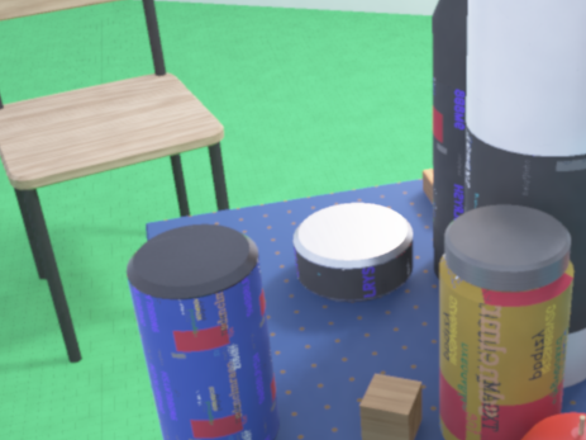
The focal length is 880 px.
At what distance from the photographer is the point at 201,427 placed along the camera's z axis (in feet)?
1.521

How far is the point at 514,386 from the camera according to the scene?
0.428 metres

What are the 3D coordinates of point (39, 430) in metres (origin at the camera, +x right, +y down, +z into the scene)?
(-0.502, 0.419, 1.805)

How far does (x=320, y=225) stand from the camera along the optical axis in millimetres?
634

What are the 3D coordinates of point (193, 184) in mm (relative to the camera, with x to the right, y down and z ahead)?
(-297, -106, 2678)

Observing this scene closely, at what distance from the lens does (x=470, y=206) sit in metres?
0.490

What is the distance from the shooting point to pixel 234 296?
431 millimetres

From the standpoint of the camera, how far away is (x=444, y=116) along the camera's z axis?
21.70 inches

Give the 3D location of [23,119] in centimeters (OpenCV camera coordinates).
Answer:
(-58.9, -21.9, 200.3)

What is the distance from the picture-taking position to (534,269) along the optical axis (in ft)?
1.304

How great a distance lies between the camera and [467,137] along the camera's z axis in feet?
1.565

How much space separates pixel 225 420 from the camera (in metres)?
0.462
